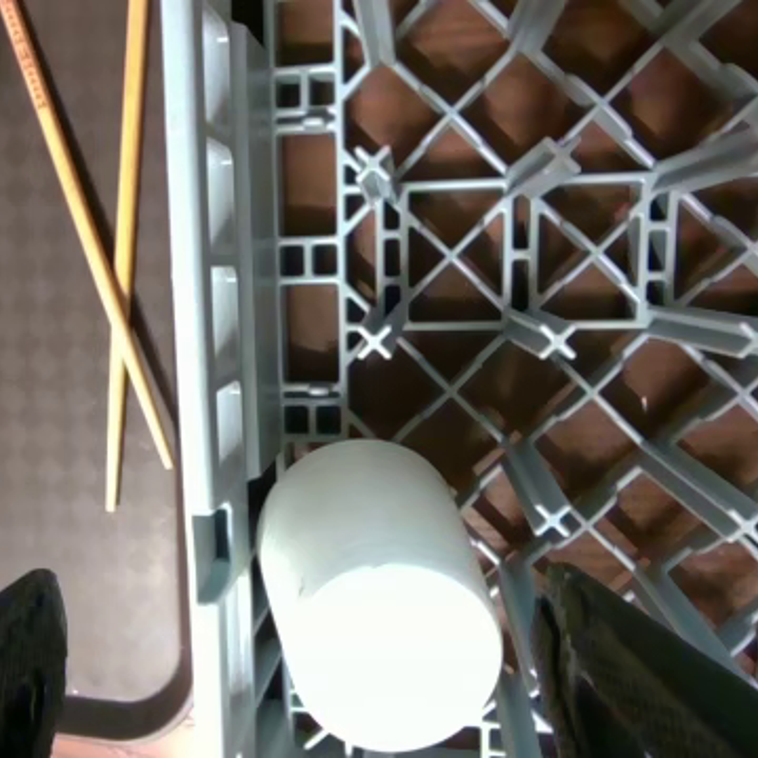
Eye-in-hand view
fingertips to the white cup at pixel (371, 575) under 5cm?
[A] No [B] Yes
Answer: [A] No
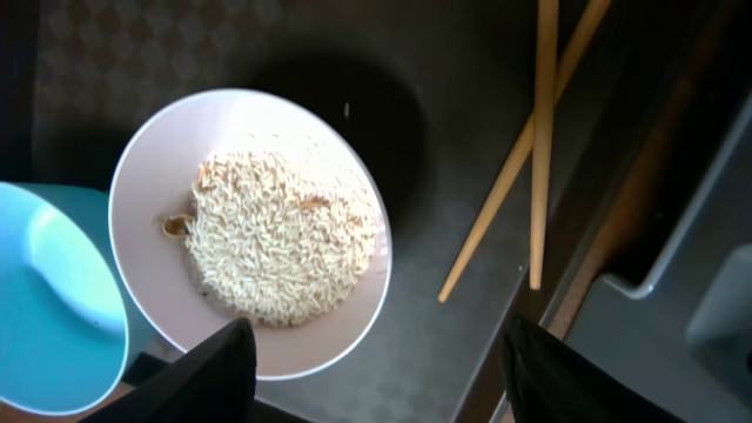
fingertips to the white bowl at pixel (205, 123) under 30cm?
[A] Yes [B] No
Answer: [A] Yes
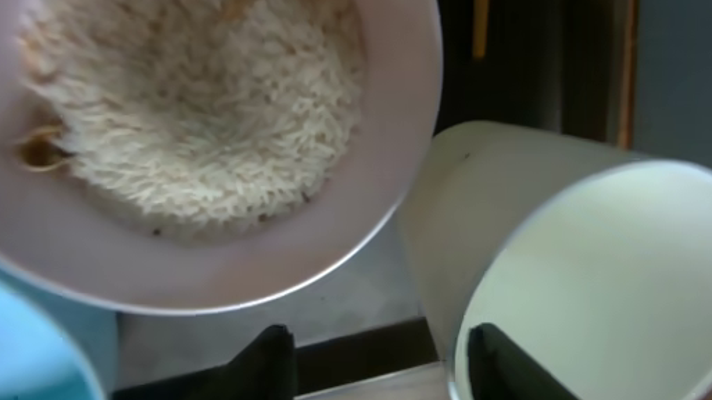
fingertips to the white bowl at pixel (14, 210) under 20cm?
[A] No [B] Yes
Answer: [B] Yes
